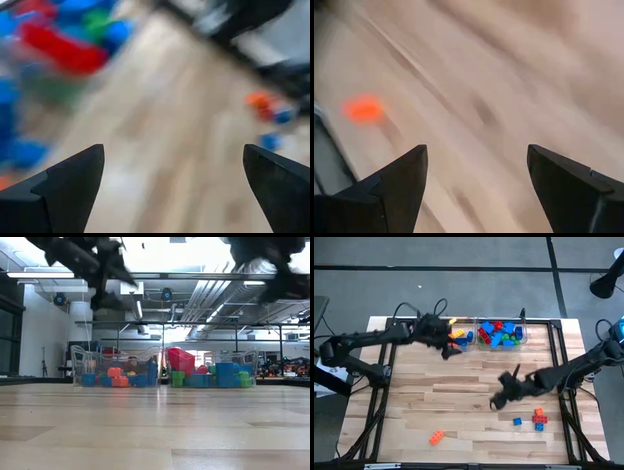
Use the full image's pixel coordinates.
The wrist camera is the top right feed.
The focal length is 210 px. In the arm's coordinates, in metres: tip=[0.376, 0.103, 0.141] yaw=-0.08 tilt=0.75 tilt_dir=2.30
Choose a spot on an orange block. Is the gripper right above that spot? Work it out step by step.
Orange block: pixel (363, 108)
Going straight down, the gripper lands at: (544, 150)
Error right in the image ≈ -0.312 m
Error up in the image ≈ 0.071 m
Image right, in the arm's axes = (cos(yaw), sin(yaw)) = (cos(-0.08), sin(-0.08)) = (0.997, -0.080)
Image up, in the arm's axes = (-sin(yaw), cos(yaw)) = (0.080, 0.997)
Move = error right * image right + error up * image up = -0.312 * (0.997, -0.080) + 0.071 * (0.080, 0.997) = (-0.305, 0.096) m
Target = tip + move = (0.376, 0.103) + (-0.305, 0.096) = (0.071, 0.199) m
Length of the move = sqrt((-0.305)^2 + 0.096^2) = 0.320 m
Lined up (within 0.02 m)? 0.320 >= 0.02, so no
